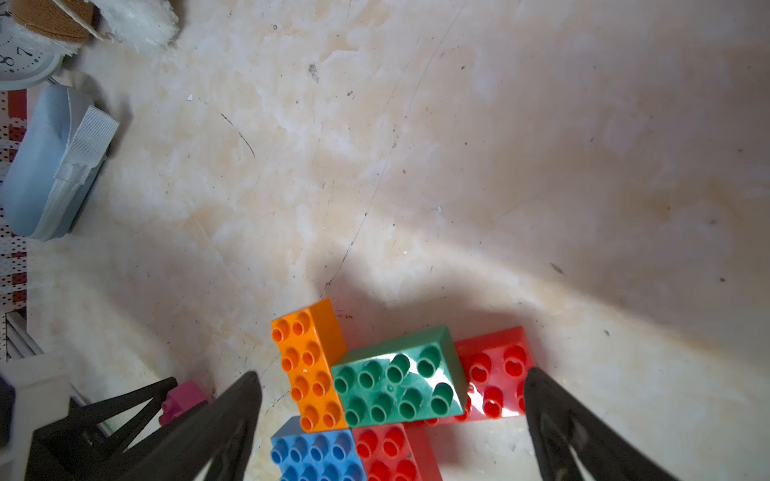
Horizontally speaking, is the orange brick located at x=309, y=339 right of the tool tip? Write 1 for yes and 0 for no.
0
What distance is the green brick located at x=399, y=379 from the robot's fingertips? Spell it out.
Three centimetres.
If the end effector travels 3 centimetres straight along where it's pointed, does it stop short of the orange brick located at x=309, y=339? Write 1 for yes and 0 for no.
1
